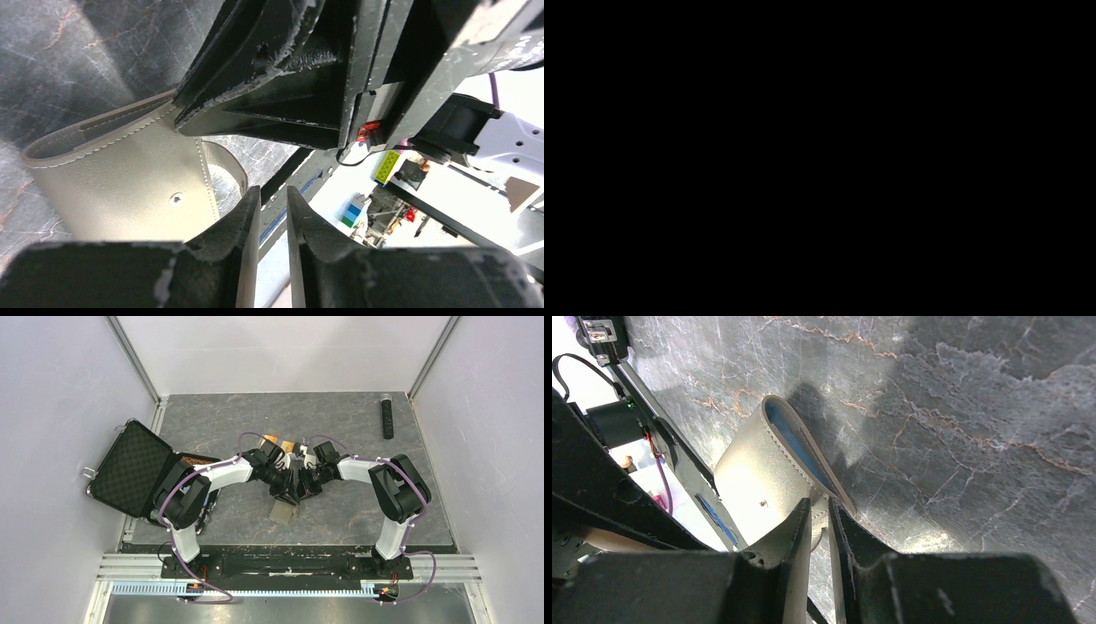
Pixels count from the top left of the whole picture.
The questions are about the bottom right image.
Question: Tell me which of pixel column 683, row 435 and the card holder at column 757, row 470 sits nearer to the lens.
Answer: The card holder at column 757, row 470

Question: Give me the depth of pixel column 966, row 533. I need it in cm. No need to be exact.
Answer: ~11 centimeters

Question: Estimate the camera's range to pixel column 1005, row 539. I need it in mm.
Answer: ~96 millimeters

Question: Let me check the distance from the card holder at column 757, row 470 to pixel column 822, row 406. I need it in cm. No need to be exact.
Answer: ~6 centimeters

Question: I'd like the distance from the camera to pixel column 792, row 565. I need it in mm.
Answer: ~62 millimeters

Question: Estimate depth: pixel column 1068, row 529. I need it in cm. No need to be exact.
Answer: ~8 centimeters

